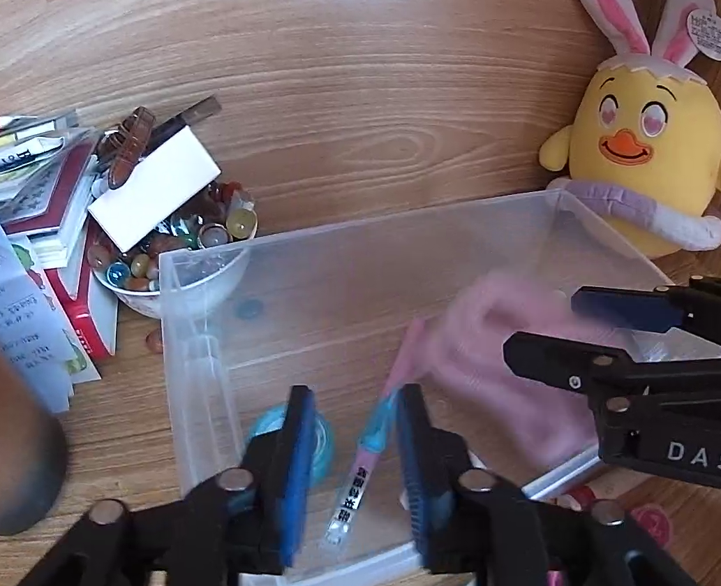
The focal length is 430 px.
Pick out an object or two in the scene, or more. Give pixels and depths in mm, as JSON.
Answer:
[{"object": "wooden table", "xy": [394, 70], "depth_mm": 286}, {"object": "white box", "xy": [155, 195], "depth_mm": 206}]

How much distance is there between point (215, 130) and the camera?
0.877 ft

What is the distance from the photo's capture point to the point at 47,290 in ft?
0.576

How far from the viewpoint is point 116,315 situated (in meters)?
0.264

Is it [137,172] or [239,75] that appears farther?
[239,75]

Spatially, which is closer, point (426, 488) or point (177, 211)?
point (426, 488)

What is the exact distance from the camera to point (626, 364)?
12.0cm

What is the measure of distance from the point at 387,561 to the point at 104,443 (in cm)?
17.4

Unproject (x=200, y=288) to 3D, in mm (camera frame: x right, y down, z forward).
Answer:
(-82, -2, 210)

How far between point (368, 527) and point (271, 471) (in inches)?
4.67

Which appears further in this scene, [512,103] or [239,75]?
[512,103]

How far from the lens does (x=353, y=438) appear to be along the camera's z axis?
0.208 m

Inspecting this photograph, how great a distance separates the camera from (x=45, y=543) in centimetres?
14.4

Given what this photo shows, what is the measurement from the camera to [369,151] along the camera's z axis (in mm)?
323

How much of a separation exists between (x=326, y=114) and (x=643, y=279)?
0.238 m

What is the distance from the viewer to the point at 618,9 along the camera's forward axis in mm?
257

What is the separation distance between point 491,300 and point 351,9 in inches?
8.32

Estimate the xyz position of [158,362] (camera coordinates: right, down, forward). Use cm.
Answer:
(-12.3, 4.3, 23.8)
